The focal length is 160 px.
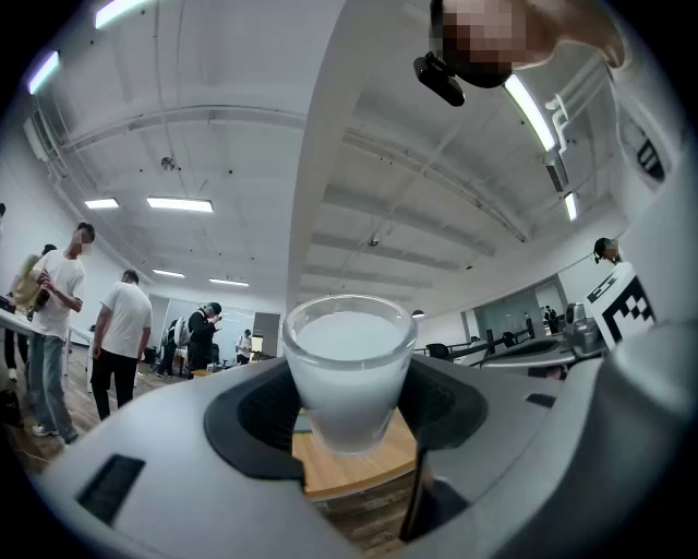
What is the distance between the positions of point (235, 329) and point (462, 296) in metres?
8.477

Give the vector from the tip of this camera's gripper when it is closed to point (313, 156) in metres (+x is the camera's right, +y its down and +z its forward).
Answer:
(-0.208, -0.764, 0.729)

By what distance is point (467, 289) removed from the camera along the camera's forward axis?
5562mm

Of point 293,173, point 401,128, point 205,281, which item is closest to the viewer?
point 401,128

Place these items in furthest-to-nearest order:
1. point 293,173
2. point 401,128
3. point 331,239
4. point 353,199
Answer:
point 331,239 → point 353,199 → point 293,173 → point 401,128

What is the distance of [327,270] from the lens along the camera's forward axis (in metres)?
5.522

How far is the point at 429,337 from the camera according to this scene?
6699 mm

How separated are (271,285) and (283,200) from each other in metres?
3.842

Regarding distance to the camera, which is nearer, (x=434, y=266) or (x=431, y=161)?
(x=431, y=161)

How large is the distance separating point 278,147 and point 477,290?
280.06 inches

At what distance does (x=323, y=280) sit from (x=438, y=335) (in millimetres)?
5390

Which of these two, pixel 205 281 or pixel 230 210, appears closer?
pixel 230 210

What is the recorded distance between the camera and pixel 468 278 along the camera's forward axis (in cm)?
556.2

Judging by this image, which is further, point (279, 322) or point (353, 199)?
point (279, 322)

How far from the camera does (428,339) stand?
6.736 m

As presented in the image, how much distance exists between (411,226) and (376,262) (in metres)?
2.068

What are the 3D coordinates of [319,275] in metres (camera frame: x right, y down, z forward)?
(-0.974, -0.043, 5.588)

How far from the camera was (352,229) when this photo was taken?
388.5 centimetres

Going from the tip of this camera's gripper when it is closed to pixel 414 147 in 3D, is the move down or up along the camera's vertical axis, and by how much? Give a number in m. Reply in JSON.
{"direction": "up", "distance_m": 1.835}

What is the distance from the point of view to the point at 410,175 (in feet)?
7.935

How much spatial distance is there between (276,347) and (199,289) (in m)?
3.535

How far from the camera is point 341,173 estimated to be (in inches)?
95.99

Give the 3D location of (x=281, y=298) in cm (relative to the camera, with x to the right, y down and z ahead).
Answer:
(-244.3, 81.0, 588.8)

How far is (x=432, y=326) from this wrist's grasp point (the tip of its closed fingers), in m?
7.886

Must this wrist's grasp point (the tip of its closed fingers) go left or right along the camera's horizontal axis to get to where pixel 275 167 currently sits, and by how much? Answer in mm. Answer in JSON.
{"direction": "left", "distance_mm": 1174}

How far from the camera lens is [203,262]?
182.86 inches

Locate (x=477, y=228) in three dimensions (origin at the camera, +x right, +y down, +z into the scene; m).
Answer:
(3.397, -1.265, 3.587)
